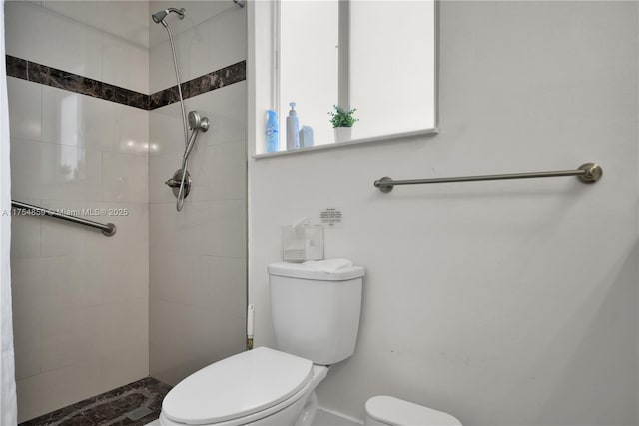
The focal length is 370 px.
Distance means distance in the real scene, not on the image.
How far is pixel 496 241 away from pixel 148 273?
6.12ft

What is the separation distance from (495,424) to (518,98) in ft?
3.26

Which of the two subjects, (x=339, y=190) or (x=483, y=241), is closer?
(x=483, y=241)

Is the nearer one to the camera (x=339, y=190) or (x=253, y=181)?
(x=339, y=190)

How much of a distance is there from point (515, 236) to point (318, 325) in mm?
697

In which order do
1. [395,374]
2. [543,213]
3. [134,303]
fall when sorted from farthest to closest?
[134,303] > [395,374] > [543,213]

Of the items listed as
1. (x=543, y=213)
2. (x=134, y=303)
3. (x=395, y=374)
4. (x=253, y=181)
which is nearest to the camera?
(x=543, y=213)

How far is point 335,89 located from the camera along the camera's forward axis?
1660 millimetres

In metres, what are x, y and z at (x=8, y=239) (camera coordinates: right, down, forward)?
(-1.07, 0.09, 1.26)

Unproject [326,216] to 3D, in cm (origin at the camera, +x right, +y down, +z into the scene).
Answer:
(3, 1, 146)

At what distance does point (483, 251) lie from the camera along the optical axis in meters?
1.14

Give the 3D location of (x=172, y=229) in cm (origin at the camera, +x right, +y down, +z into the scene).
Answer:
(-81, 9, 201)

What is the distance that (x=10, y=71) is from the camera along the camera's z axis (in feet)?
5.36

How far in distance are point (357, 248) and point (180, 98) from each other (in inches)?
50.9

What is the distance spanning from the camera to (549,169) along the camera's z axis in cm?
106

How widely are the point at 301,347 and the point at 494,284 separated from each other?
69 cm

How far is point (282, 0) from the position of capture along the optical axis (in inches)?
71.1

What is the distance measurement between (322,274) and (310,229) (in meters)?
0.28

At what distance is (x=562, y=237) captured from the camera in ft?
3.40

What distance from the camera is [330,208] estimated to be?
4.77 feet

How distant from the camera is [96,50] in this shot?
193cm

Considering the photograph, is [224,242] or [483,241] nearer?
[483,241]

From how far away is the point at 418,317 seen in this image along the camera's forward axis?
126 centimetres
